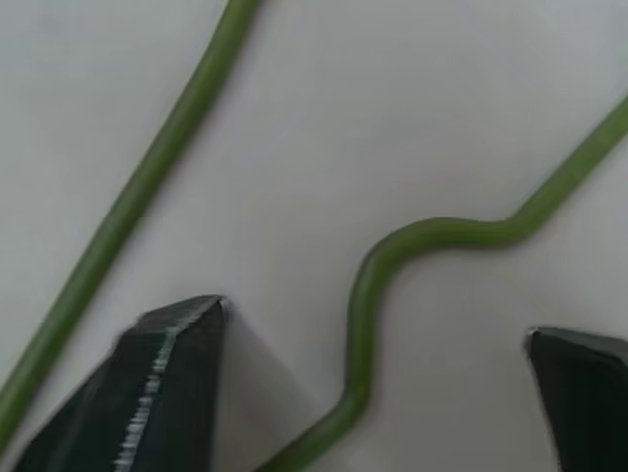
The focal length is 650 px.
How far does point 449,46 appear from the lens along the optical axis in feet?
0.399

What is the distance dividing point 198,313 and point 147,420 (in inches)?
1.27

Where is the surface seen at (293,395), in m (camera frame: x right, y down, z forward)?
(-0.003, 0.026, 0.105)

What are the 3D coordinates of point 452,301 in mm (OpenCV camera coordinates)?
(24, 11, 111)

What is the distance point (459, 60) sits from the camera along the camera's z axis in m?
0.121

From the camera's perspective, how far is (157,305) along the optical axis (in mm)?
106

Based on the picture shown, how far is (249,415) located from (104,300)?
0.098ft

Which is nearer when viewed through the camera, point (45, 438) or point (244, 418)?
point (45, 438)

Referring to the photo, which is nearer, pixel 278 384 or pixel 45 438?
pixel 45 438

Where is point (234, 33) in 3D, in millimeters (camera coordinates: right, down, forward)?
(-13, -34, 114)

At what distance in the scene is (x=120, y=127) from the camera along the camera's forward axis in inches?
4.38

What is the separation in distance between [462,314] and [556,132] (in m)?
0.039

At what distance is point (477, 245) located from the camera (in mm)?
114

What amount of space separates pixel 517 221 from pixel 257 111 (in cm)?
4.9

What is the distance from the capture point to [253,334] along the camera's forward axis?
10.6 cm

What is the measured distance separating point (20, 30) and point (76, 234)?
0.036 m

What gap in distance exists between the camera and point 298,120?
115 millimetres

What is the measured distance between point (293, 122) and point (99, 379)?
61 millimetres

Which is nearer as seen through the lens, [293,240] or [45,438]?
[45,438]

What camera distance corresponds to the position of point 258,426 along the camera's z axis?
10.3 centimetres

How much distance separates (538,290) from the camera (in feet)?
0.372
